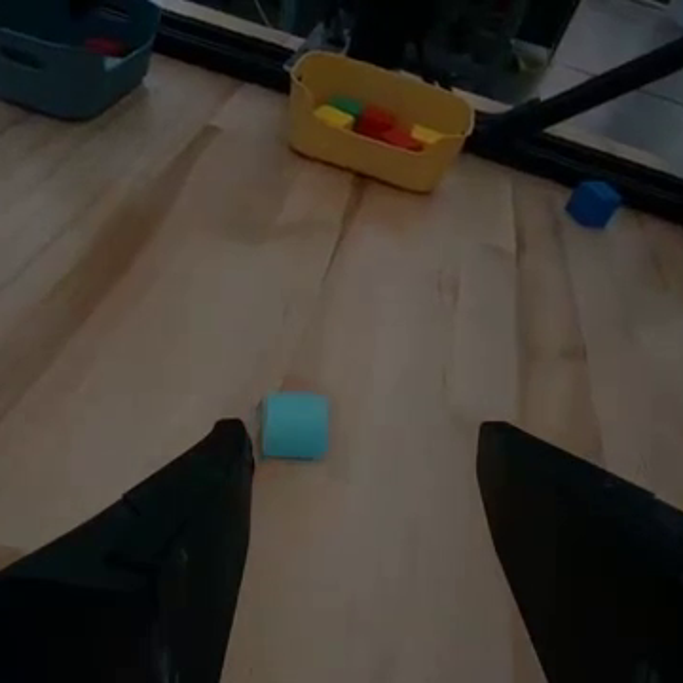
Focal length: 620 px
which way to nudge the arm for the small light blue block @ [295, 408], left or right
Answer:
Left.
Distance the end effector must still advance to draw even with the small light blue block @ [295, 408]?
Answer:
168 mm.
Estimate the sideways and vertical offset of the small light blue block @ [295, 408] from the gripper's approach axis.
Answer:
Left: 21 mm, down: 71 mm.
